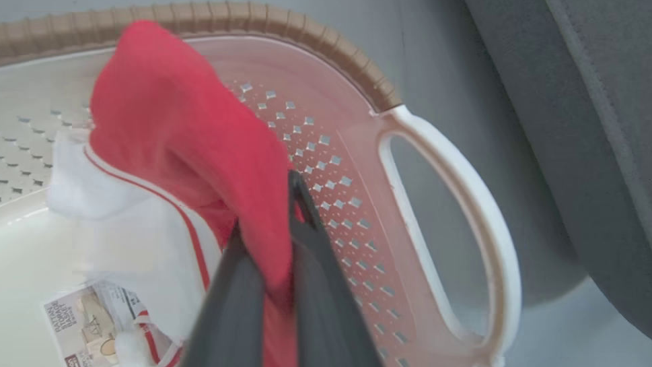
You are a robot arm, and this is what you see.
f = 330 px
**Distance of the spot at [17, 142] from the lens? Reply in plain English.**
The distance from the camera to the spot at [17, 142] is 13.6 cm.

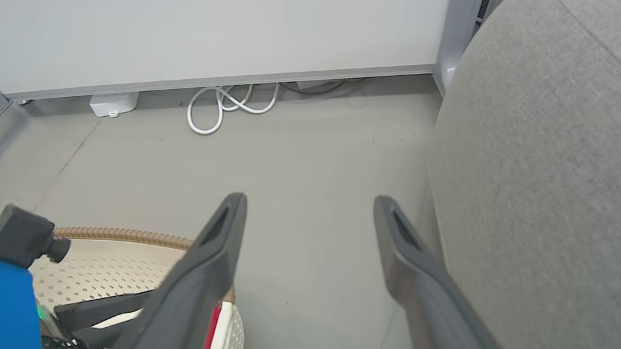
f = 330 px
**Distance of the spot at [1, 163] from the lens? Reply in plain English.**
The distance from the camera to the spot at [1, 163] is 65.8 cm.

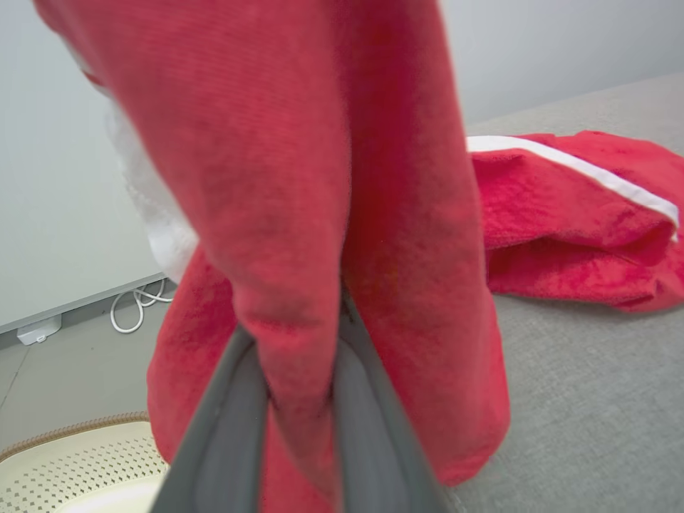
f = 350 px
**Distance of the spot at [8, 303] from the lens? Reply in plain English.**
The distance from the camera to the spot at [8, 303] is 68.3 cm.

